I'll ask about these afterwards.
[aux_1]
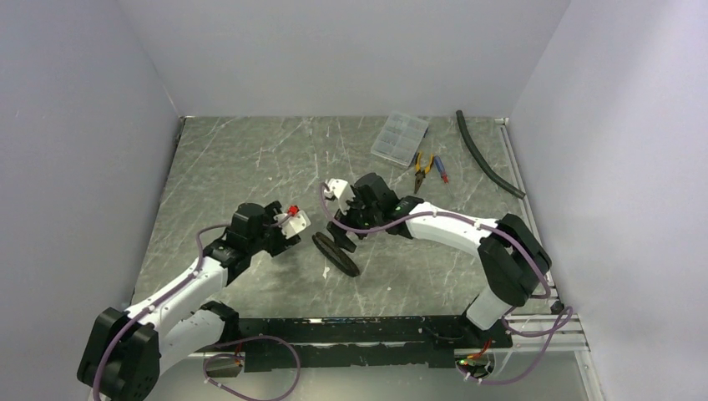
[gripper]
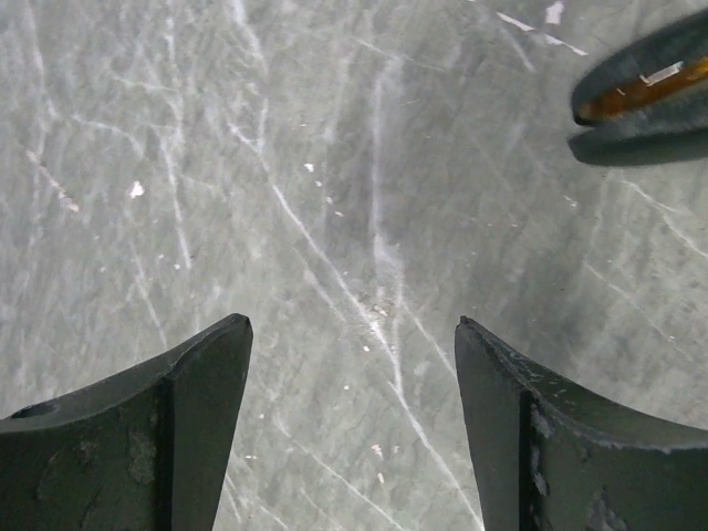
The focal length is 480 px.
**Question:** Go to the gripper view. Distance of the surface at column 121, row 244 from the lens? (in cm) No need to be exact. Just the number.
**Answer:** 32

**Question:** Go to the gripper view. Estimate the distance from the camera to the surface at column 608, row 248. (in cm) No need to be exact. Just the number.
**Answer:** 18

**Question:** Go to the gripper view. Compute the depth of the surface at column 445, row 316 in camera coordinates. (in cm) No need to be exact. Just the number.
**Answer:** 21

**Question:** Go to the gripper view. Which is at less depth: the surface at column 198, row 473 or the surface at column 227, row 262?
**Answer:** surface at column 198, row 473

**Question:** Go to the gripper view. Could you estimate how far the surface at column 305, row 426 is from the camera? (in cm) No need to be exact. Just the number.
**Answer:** 25

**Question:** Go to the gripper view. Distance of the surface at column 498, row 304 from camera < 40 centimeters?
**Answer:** Yes

